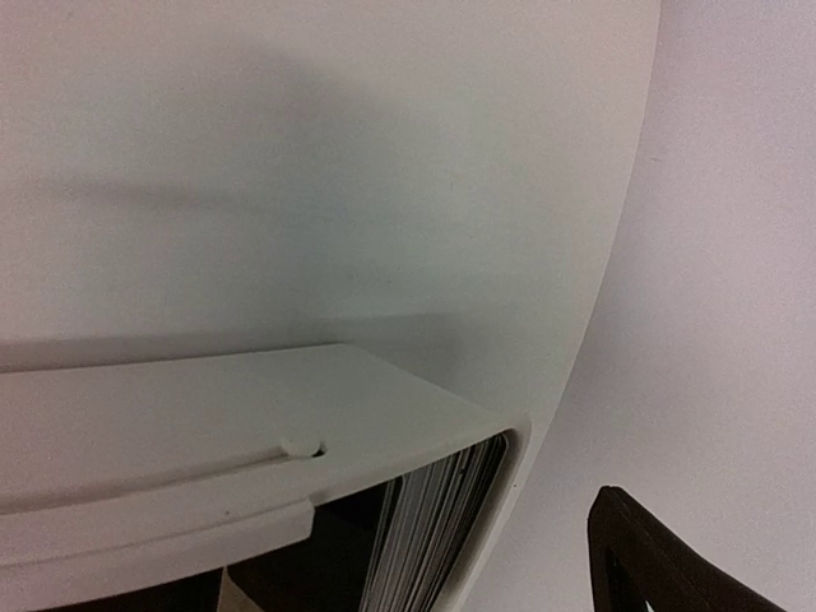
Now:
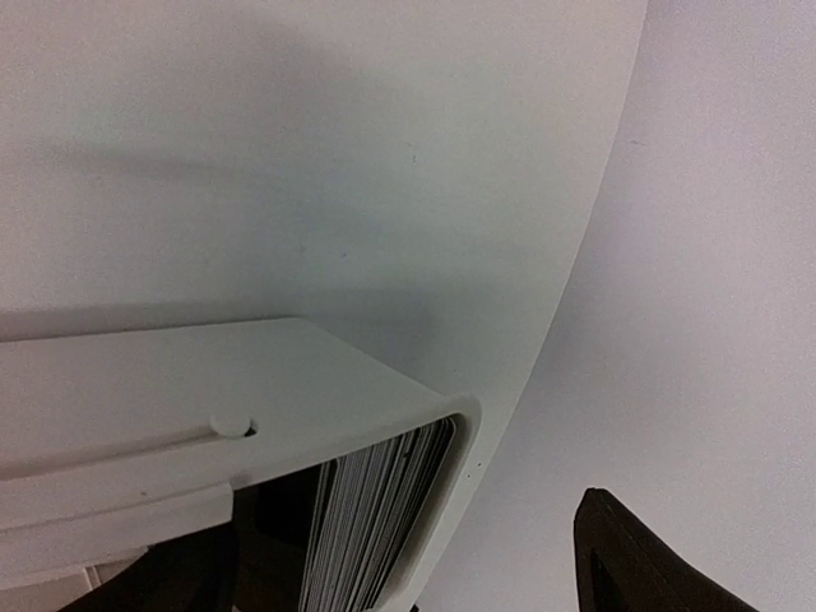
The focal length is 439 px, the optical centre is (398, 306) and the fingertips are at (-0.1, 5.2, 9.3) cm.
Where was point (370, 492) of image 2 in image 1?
[429, 507]
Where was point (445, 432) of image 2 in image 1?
[498, 448]
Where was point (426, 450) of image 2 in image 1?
[480, 466]
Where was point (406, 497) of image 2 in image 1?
[460, 512]
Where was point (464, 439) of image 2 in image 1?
[515, 454]
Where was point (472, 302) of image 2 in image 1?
[506, 324]
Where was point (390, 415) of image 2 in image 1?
[450, 432]
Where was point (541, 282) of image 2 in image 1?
[571, 302]
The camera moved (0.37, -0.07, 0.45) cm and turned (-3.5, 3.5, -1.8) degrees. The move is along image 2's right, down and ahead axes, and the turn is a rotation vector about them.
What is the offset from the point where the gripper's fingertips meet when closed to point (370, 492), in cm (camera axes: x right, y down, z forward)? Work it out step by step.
Same point in image 1: (429, 507)
Lens distortion: too large to triangulate
Depth ≈ 9.2 cm
Right of the camera ≈ -0.6 cm
Down from the camera ≈ 4.1 cm
From the fingertips = (right, down, depth) - fingertips = (-0.6, 4.1, 9.2) - (-0.1, 5.2, 9.3) = (-0.5, -1.1, -0.1) cm
Is that point where the fingertips would close? maybe
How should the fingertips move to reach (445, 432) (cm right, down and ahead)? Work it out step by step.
Same point in image 1: (498, 448)
Lens distortion: too large to triangulate
Depth ≈ 10.2 cm
Right of the camera = (x - centre x) * depth / focal length = (445 - 398) * 10.2 / 439 = 1.1 cm
Down from the camera = (y - centre y) * depth / focal length = (432 - 306) * 10.2 / 439 = 2.9 cm
From the fingertips = (right, down, depth) - fingertips = (1.1, 2.9, 10.2) - (-0.1, 5.2, 9.3) = (1.2, -2.3, 0.9) cm
Is that point where the fingertips would close? no
